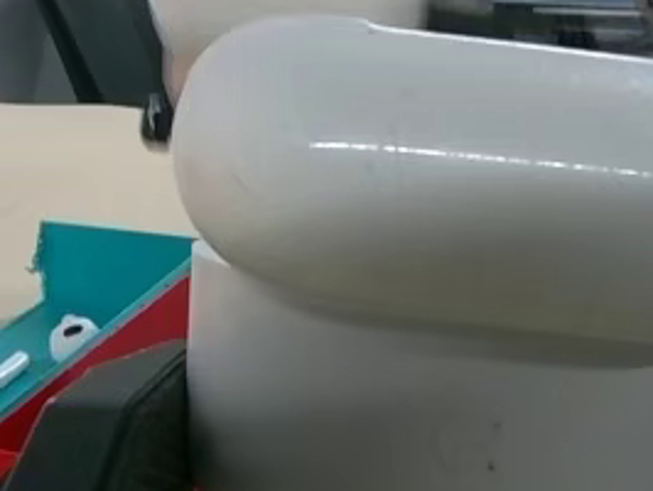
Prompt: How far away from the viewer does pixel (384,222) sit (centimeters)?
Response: I'd say 7.3 cm.

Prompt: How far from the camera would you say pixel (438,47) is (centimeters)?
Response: It's roughly 7.8 cm from the lens.

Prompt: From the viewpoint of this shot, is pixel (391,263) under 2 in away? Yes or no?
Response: no

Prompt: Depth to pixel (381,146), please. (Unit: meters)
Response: About 0.073 m.

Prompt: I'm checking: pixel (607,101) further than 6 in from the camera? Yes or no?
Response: no

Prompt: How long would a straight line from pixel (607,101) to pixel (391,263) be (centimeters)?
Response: Roughly 2.1 cm in a straight line.

